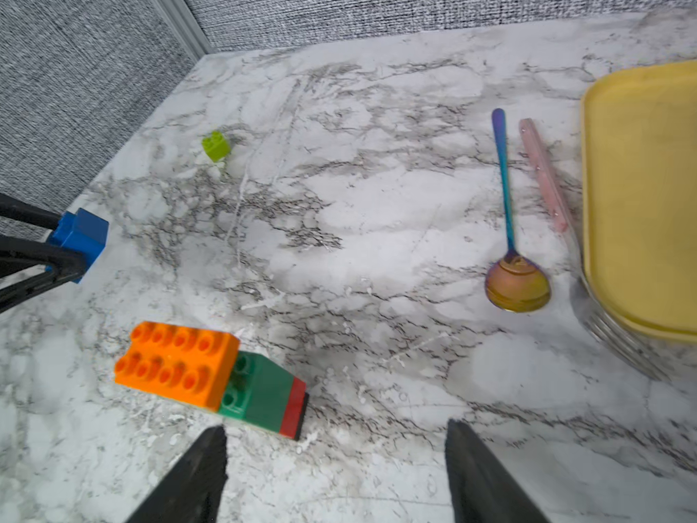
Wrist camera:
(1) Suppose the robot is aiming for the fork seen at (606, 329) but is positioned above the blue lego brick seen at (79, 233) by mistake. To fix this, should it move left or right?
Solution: Right.
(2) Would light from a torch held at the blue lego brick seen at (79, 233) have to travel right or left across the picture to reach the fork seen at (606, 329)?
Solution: Right.
